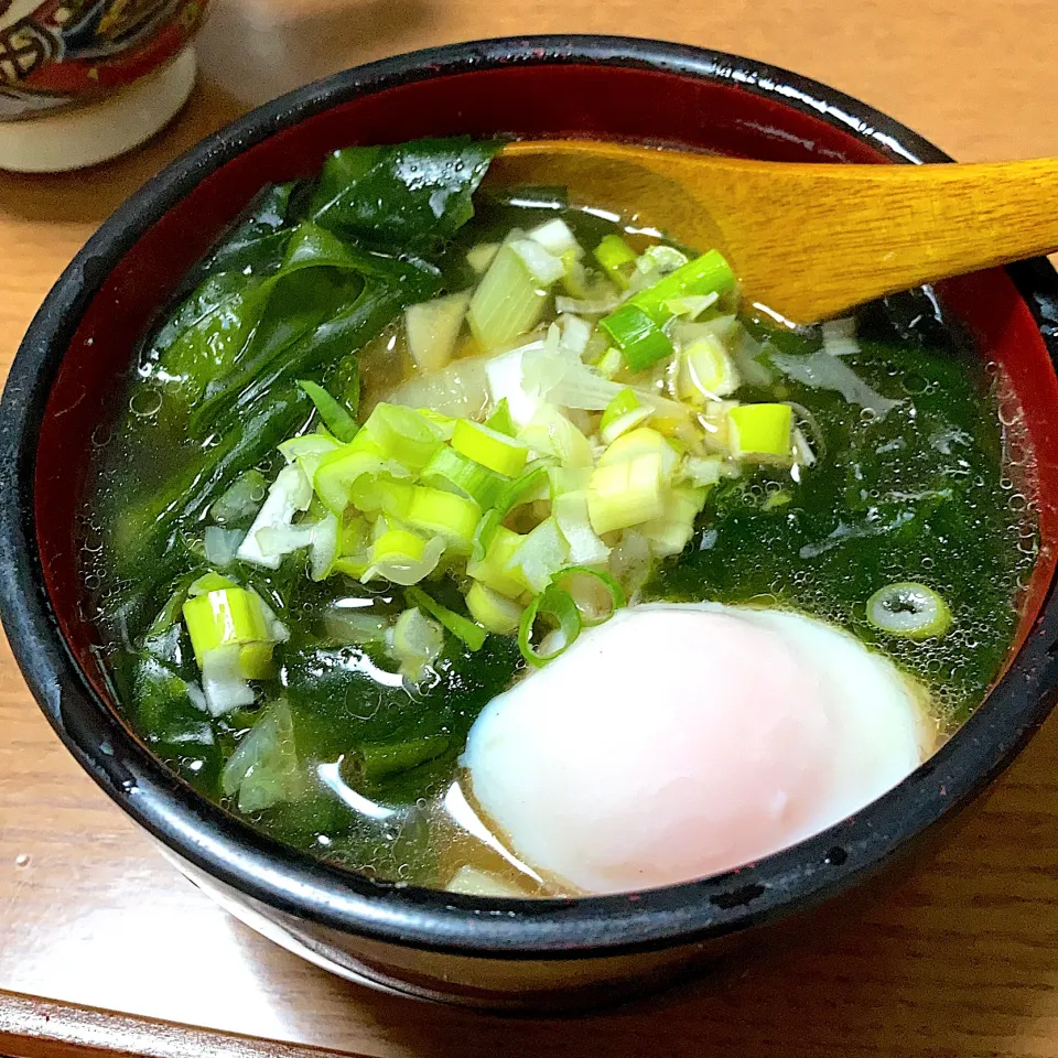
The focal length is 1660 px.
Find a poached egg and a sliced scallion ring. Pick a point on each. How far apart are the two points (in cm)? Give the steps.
Poached egg: at (690, 745), depth ~ 19.6 cm
Sliced scallion ring: at (909, 611), depth ~ 21.1 cm
Offset in the image plane ~ 3.3 cm
Depth offset = 21.1 - 19.6 = 1.5 cm
Total distance = sqrt(offset in the image plane**2 + depth offset**2) = sqrt(3.3**2 + 1.5**2) = 3.6 cm
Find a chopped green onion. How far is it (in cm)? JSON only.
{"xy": [686, 284], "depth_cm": 23.9}
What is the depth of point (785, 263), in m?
0.23
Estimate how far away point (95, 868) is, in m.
0.21
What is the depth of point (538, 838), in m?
0.20
